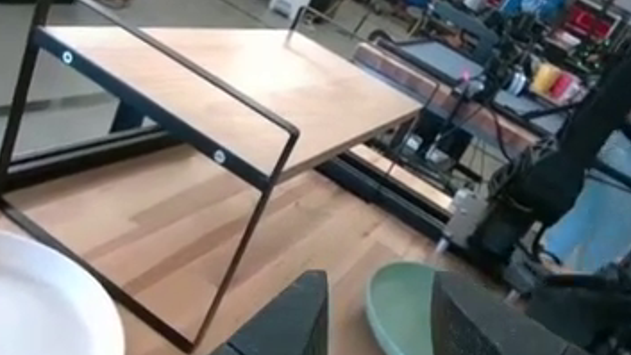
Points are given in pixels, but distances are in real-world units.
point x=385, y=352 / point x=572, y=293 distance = 16.7 cm
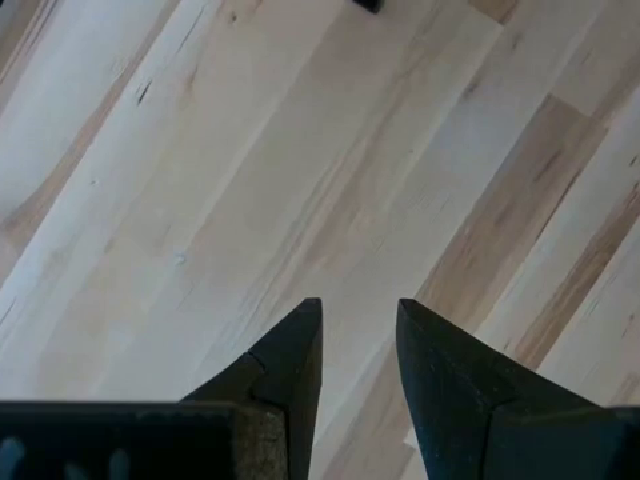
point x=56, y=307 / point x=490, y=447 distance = 29.1 cm
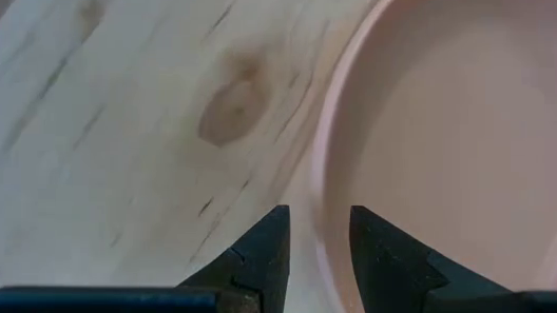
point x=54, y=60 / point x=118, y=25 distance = 2.1 cm
